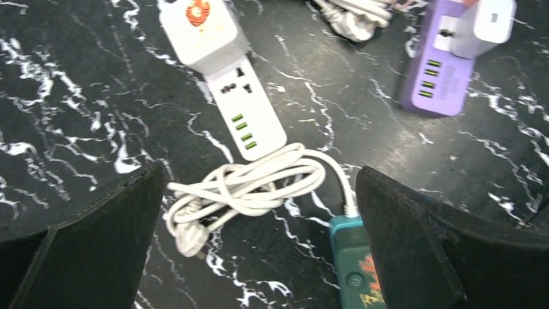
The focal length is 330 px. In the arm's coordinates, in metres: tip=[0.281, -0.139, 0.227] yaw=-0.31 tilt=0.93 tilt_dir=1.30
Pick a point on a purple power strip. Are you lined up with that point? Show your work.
Purple power strip: at (437, 84)
Spot straight below the gripper: (272, 159)
Gap right in the picture ≈ 0.162 m
Gap up in the picture ≈ 0.074 m
Picture right, in the arm's axes = (cos(yaw), sin(yaw)) = (cos(-0.31), sin(-0.31)) = (0.952, -0.305)
Picture up, in the arm's axes = (-sin(yaw), cos(yaw)) = (0.305, 0.952)
Move = gap right × picture right + gap up × picture up = 0.162 × (0.952, -0.305) + 0.074 × (0.305, 0.952) = (0.177, 0.021) m
New position = tip + move = (0.281, -0.139) + (0.177, 0.021) = (0.458, -0.118) m
Length of the move = √(0.177² + 0.021²) = 0.178 m
Lined up (within 0.02 m)? 0.178 ≥ 0.02, so no
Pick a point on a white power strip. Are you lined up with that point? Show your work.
White power strip: at (242, 99)
Spot straight below the gripper: (272, 159)
Gap right in the picture ≈ -0.030 m
Gap up in the picture ≈ 0.062 m
Picture right, in the arm's axes = (cos(yaw), sin(yaw)) = (cos(-0.31), sin(-0.31)) = (0.952, -0.305)
Picture up, in the arm's axes = (-sin(yaw), cos(yaw)) = (0.305, 0.952)
Move = gap right × picture right + gap up × picture up = -0.030 × (0.952, -0.305) + 0.062 × (0.305, 0.952) = (-0.010, 0.068) m
New position = tip + move = (0.281, -0.139) + (-0.010, 0.068) = (0.271, -0.071) m
Length of the move = √((-0.010)² + 0.068²) = 0.069 m
Lined up (within 0.02 m)? 0.069 ≥ 0.02, so no
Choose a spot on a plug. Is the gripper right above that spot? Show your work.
Plug: at (486, 23)
Spot straight below the gripper: (272, 159)
Gap right in the picture ≈ 0.183 m
Gap up in the picture ≈ 0.116 m
Picture right, in the arm's axes = (cos(yaw), sin(yaw)) = (cos(-0.31), sin(-0.31)) = (0.952, -0.305)
Picture up, in the arm's axes = (-sin(yaw), cos(yaw)) = (0.305, 0.952)
Move = gap right × picture right + gap up × picture up = 0.183 × (0.952, -0.305) + 0.116 × (0.305, 0.952) = (0.210, 0.055) m
New position = tip + move = (0.281, -0.139) + (0.210, 0.055) = (0.491, -0.084) m
Length of the move = √(0.210² + 0.055²) = 0.217 m
Lined up (within 0.02 m)? 0.217 ≥ 0.02, so no
